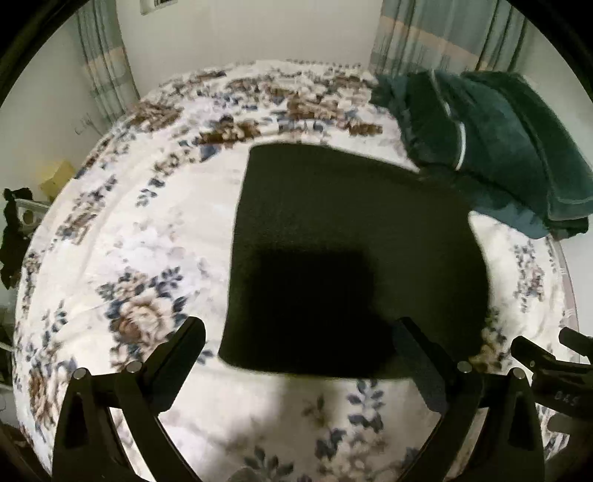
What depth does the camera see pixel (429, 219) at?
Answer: The depth is 24.7cm.
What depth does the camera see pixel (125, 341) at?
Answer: The camera is 25.3cm from pixel (125, 341).
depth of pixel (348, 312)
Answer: It's roughly 22.3cm from the lens.
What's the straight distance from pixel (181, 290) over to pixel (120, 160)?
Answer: I'd say 45.5cm.
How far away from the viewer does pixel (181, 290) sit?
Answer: About 30.3cm from the camera.
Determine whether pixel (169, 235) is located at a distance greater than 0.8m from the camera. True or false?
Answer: False
